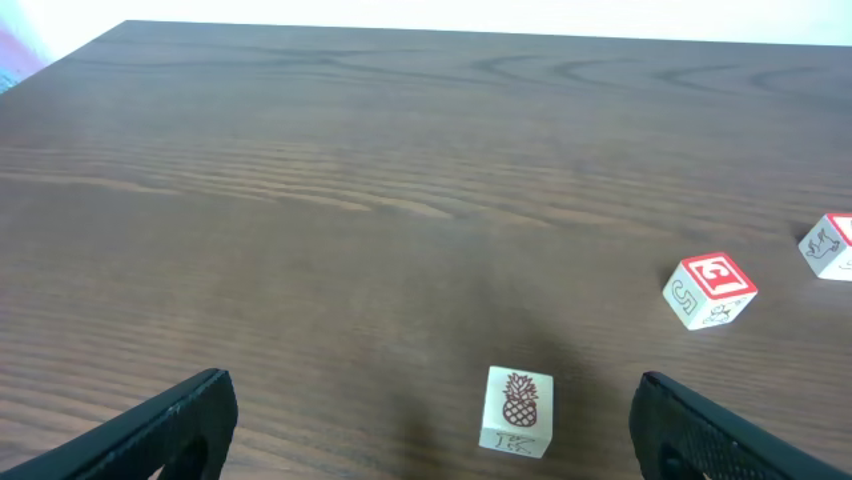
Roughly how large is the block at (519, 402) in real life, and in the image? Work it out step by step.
Physical span ≈ 3.8 cm
Endpoints: (513, 453), (524, 372)
Apparent span = √((524 - 513)² + (453 - 372)²) = 82 px
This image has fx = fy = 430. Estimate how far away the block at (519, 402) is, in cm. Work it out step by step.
Distance from the camera = focal length × physical span / apparent span = 430 × 3.8 / 82 = 19.9 cm
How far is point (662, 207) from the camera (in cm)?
32.3
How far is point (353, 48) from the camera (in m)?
0.530
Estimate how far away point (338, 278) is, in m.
0.285
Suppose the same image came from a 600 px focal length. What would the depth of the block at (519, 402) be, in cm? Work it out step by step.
Distance from the camera = focal length × physical span / apparent span = 600 × 3.8 / 82 = 27.8 cm
